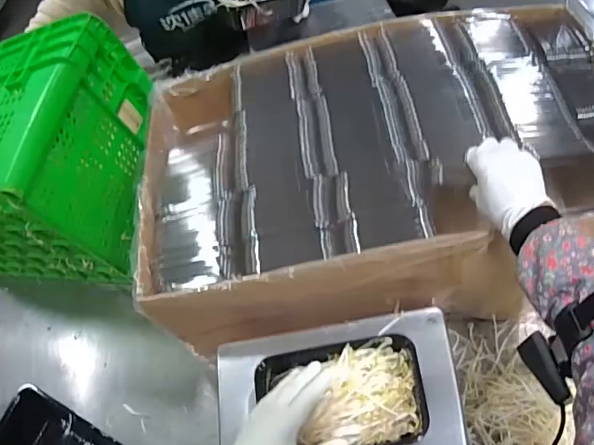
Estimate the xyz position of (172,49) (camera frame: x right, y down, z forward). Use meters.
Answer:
(-0.292, -0.435, 1.144)

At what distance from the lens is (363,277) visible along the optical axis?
565mm

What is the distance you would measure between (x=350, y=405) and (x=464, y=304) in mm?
235

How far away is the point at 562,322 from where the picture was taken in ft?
1.223

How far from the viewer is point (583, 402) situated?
31.4 centimetres

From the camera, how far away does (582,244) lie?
0.383 m

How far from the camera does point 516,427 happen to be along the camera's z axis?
0.573 meters

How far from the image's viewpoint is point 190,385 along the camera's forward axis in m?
0.737

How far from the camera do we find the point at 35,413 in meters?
0.522

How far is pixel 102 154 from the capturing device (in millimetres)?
752

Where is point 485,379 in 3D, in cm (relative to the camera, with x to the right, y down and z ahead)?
(26.2, 20.4, 61.9)

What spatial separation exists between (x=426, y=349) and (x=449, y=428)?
0.326 ft

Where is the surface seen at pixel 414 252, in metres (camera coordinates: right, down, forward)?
(0.132, 0.032, 0.549)

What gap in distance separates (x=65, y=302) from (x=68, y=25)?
1.745 ft

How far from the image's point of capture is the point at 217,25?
104.3 centimetres

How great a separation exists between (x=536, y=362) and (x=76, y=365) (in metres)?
0.745
